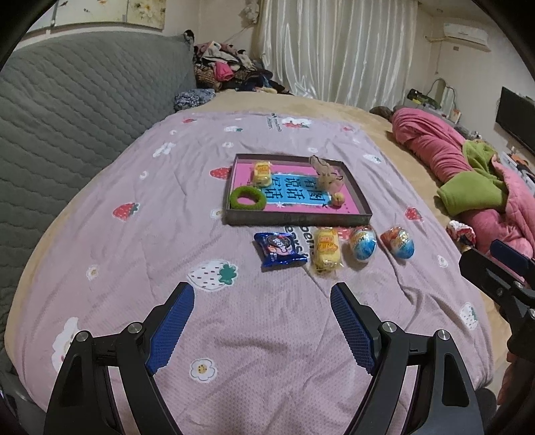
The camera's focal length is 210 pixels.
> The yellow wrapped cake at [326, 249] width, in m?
0.045 metres.
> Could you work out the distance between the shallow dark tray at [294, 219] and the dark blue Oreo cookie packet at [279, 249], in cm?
9.4 centimetres.
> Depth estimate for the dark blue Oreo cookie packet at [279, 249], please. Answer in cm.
32.6 centimetres.
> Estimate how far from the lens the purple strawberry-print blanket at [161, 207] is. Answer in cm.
39.7 centimetres.
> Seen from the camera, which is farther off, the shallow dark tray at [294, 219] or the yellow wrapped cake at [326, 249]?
The shallow dark tray.
